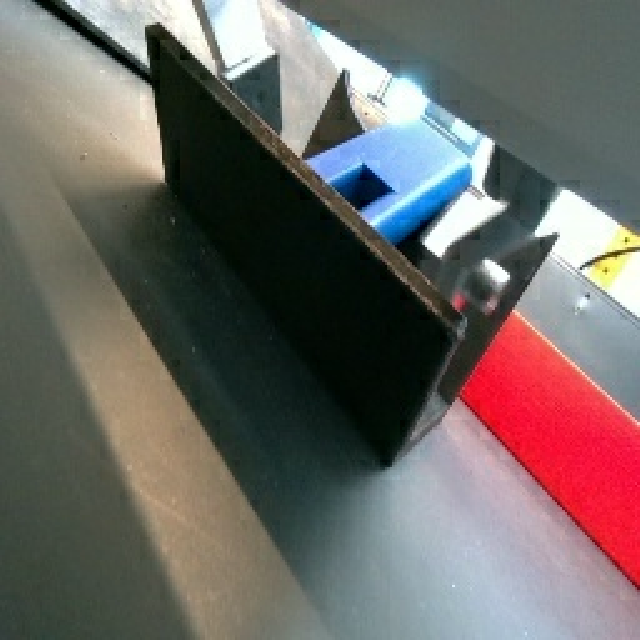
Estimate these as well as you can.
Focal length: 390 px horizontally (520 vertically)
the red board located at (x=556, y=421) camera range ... 8.4 inches
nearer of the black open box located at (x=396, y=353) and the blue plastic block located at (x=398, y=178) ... the black open box
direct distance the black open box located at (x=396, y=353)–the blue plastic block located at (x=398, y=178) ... 3.1 inches
